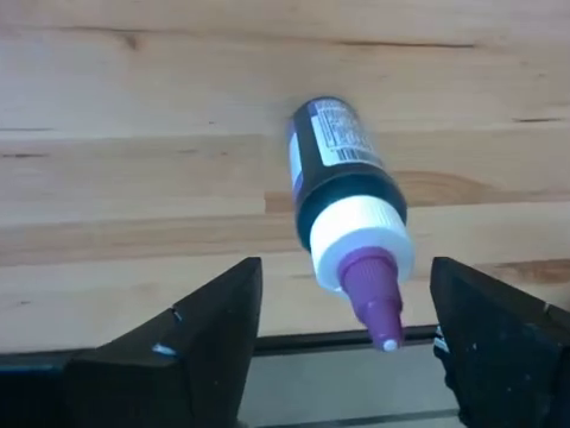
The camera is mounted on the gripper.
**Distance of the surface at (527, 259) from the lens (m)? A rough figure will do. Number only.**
0.23

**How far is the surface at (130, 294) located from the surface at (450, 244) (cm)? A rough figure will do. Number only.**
19

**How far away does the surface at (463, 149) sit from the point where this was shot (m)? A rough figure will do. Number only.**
0.19

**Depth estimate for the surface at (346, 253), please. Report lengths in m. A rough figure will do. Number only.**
0.10

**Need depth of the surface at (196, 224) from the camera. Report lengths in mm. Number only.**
206

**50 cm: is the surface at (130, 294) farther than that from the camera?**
Nope.

